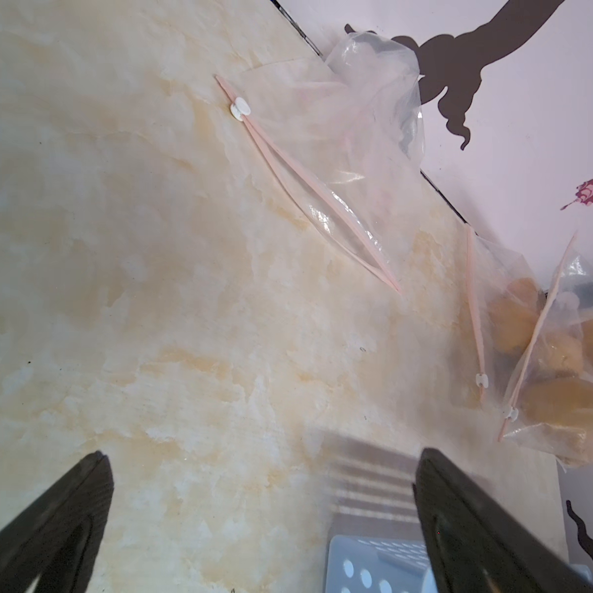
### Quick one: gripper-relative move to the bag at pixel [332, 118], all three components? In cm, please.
8.4 centimetres right, then 7.6 centimetres up, then 35.5 centimetres forward.

